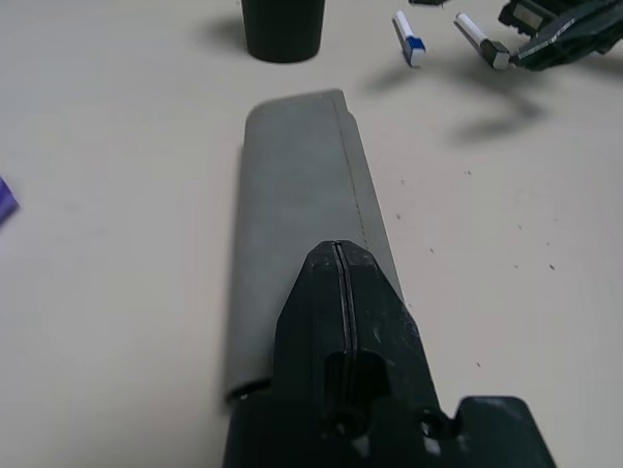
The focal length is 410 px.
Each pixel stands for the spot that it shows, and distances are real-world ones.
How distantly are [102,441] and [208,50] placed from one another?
296 mm

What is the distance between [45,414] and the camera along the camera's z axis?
0.423 feet

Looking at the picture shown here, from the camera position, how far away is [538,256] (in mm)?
184

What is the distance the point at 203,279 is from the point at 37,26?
337 millimetres

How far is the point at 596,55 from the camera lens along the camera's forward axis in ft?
1.153

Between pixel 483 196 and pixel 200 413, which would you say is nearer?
pixel 200 413

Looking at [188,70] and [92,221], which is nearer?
[92,221]

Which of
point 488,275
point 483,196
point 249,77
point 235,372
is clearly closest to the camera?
point 235,372

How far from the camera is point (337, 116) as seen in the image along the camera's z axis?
7.57 inches

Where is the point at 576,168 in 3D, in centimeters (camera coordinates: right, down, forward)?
(15.2, -3.8, 23.3)

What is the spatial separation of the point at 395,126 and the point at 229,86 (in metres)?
0.121

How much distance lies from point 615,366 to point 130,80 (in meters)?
0.319

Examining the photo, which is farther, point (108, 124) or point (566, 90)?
point (566, 90)

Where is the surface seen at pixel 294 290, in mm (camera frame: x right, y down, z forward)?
(-4, 13, 97)

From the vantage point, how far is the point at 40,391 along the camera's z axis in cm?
13.4

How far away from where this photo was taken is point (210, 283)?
0.165 metres

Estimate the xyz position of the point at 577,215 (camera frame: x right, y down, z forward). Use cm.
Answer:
(13.3, -0.9, 20.5)

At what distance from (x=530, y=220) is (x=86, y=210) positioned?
0.709 feet

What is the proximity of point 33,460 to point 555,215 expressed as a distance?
0.767 ft

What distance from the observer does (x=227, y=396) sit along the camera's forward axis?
0.131 metres

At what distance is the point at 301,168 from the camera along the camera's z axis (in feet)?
0.549

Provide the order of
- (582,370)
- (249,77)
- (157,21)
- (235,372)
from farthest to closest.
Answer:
(157,21) → (249,77) → (582,370) → (235,372)

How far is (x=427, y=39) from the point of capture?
1.193ft
